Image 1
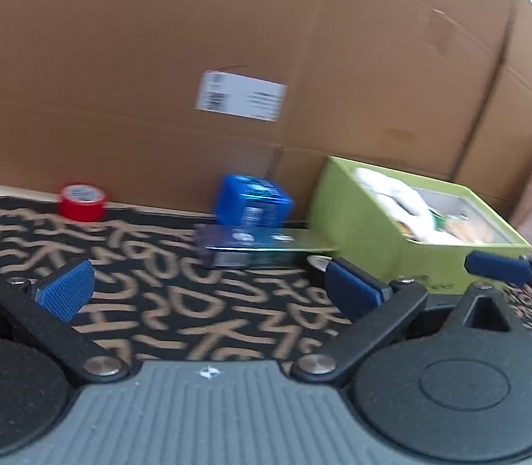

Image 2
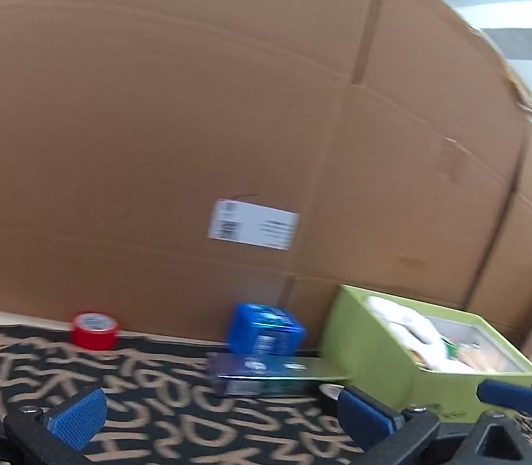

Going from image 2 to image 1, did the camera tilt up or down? down
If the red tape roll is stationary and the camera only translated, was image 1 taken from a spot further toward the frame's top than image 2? no
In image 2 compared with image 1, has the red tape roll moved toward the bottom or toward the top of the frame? toward the bottom
